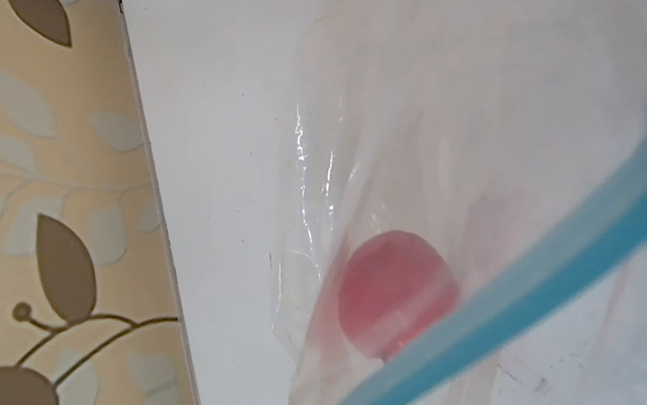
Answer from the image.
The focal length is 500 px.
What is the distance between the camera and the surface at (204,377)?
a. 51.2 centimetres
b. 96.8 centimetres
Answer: a.
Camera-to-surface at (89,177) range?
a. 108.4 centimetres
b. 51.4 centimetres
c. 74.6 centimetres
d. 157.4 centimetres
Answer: b.
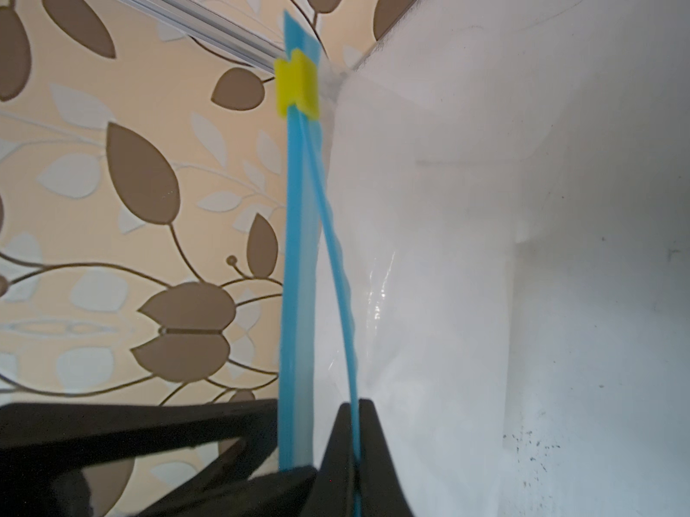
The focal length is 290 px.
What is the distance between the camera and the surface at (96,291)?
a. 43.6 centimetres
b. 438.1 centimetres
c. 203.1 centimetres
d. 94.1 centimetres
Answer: a.
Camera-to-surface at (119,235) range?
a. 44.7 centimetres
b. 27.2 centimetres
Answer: a.
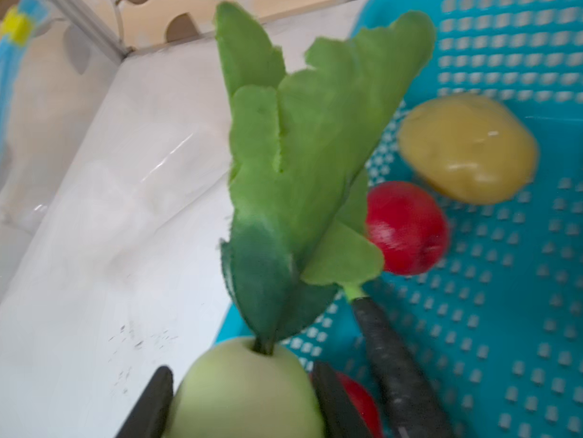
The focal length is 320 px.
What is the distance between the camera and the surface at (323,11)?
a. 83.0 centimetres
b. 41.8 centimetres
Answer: b.
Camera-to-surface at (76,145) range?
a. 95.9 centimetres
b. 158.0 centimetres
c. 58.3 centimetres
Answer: c.
